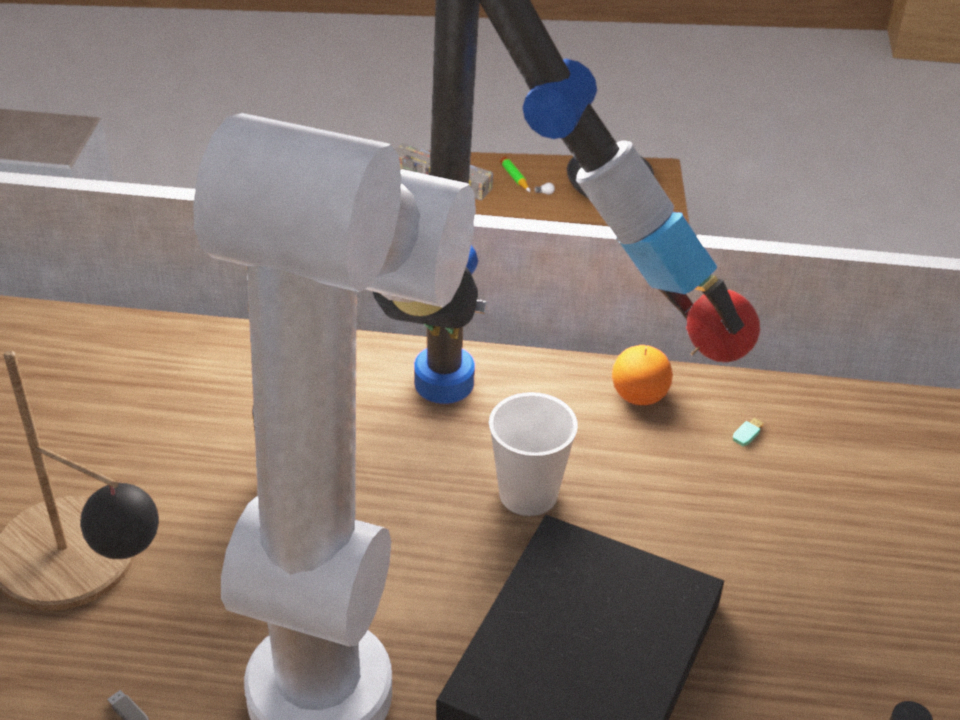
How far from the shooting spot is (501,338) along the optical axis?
1.725 metres

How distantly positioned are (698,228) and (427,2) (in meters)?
1.146

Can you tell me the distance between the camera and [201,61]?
3636mm

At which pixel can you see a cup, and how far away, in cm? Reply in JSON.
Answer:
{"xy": [531, 433], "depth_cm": 144.3}

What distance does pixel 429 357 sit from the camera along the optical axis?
153.0 centimetres

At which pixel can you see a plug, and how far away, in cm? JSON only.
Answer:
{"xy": [747, 432], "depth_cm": 151.7}

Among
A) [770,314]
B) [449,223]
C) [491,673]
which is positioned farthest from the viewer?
[770,314]

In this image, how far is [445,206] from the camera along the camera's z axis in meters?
1.071

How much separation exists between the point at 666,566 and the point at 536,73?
0.483 m

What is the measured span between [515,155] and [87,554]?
1399 mm

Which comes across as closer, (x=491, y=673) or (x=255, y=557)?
(x=255, y=557)

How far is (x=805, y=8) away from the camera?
3798 millimetres

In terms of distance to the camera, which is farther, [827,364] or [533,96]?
[827,364]

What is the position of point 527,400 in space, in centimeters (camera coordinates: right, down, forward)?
(4.8, 4.1, 141.8)

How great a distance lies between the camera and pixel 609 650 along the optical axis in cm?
126.5

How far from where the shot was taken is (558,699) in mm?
1225

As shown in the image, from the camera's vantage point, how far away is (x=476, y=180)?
7.990ft

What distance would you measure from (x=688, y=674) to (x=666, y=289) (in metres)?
0.363

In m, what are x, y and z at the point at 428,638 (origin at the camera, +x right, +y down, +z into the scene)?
(-0.049, 0.264, 1.316)
